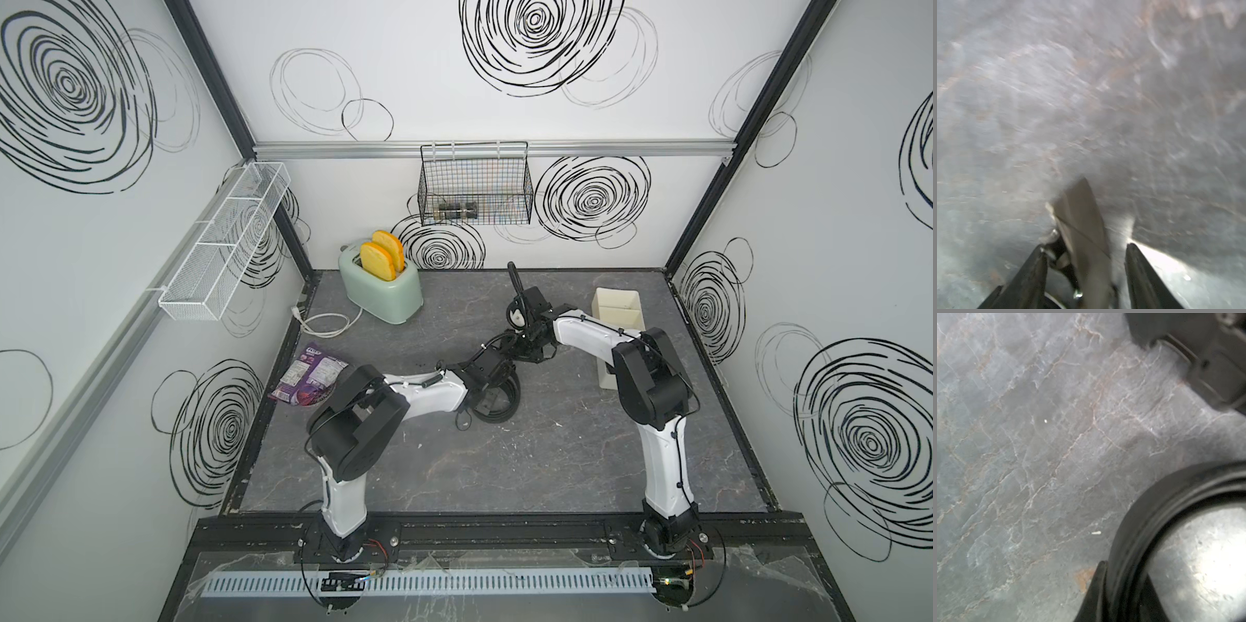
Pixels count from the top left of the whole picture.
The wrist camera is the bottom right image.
Operator: How far does the camera sit from the spot at pixel <946, 338>, in cm? Reply in plain English.
Robot: The photo places the spot at pixel <946, 338> at a depth of 14.2 cm.
Operator: What depth would a depth sensor at the camera report for the spot at pixel <1017, 579>, in cm? Reply in plain English.
Robot: The distance between the lens and the spot at pixel <1017, 579> is 11.9 cm.
Operator: Which of the two, the spot at pixel <1134, 358> or the spot at pixel <1120, 560>, is further from the camera? Reply in plain English.
Robot: From the camera's viewpoint, the farther of the spot at pixel <1134, 358> and the spot at pixel <1120, 560> is the spot at pixel <1134, 358>.
Operator: Please compute the straight-line distance between the spot at pixel <1052, 361> and the spot at pixel <1017, 579>. (in cm) Reply in plain English.
Robot: Going straight from the spot at pixel <1052, 361> to the spot at pixel <1017, 579> covers 13.2 cm.
Operator: Depth ordering question: the spot at pixel <1052, 361> in front of the spot at pixel <1162, 358> relative to the camera? Reply YES or NO.
Robot: NO
